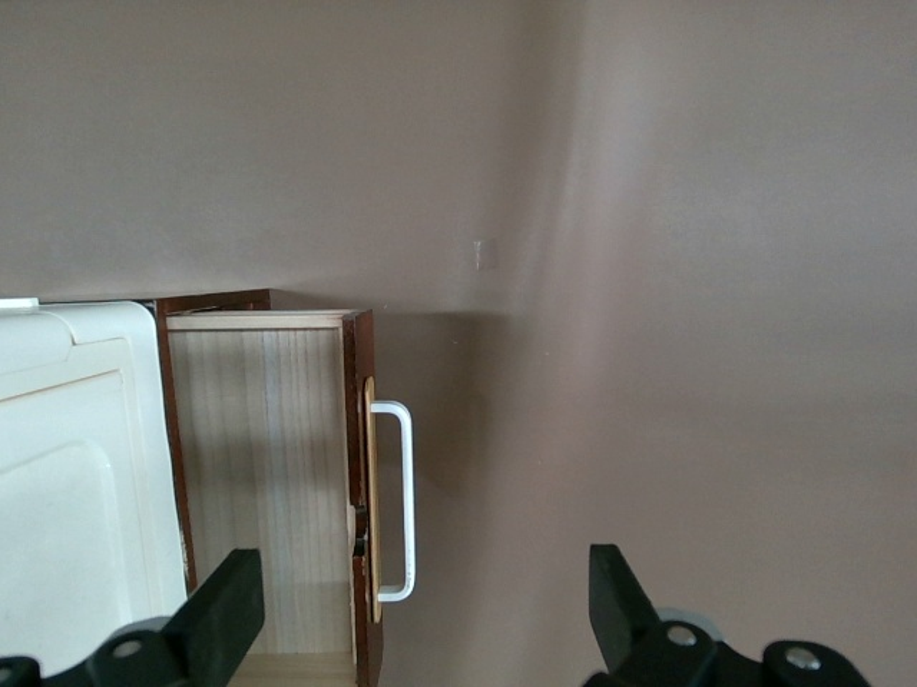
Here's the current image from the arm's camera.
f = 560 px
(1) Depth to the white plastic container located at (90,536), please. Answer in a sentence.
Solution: The depth is 33.0 cm.
